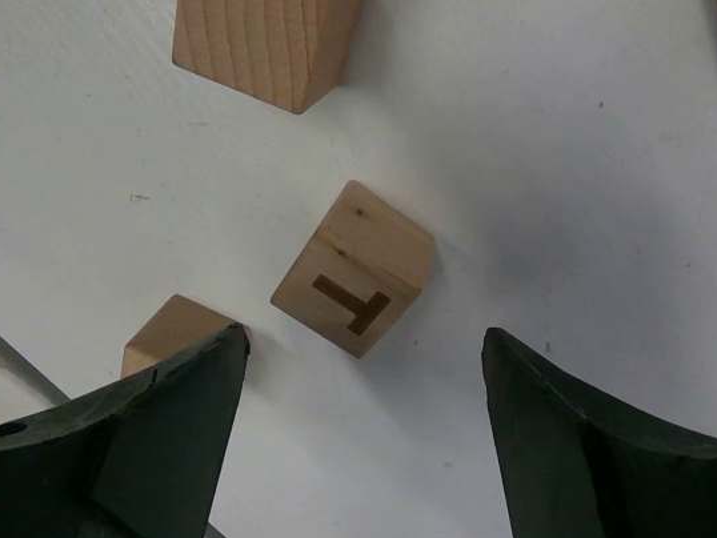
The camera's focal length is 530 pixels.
Give me the range from the camera to the T-marked block seen at (355, 269).
=> 12.8 centimetres.
How much is the distance from the T-marked block seen at (355, 269) to point (393, 188)?
=> 3.1 centimetres.
Is it the case that point (708, 256) lies farther from the camera than point (428, 478)? Answer yes or no.
=> No.
